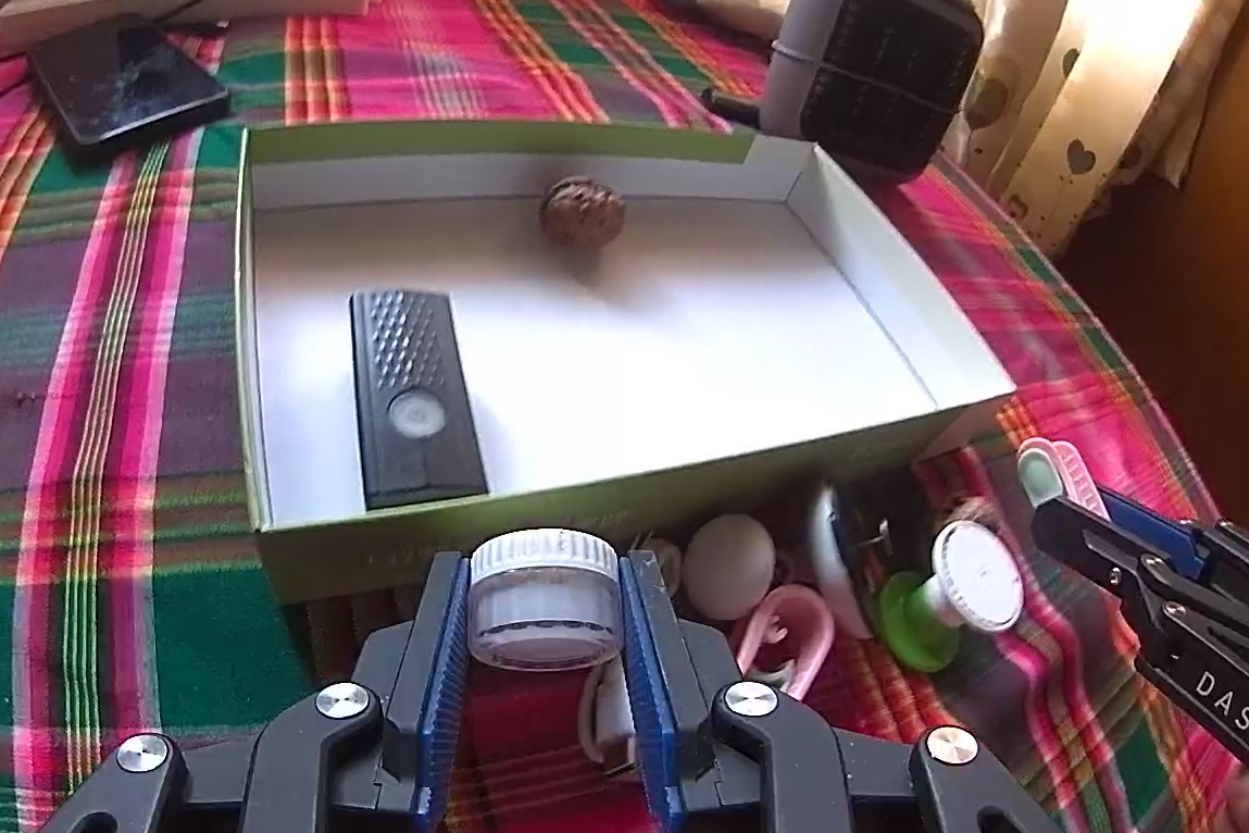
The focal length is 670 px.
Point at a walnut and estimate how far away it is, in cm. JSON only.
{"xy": [582, 210], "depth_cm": 22.0}
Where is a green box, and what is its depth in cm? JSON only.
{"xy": [870, 273], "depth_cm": 25.8}
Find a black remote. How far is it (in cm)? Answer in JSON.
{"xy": [415, 414], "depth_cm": 14.9}
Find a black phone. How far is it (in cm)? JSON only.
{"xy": [130, 88], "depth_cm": 24.3}
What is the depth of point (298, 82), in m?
0.28
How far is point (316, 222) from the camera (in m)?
0.22
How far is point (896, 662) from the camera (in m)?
0.16
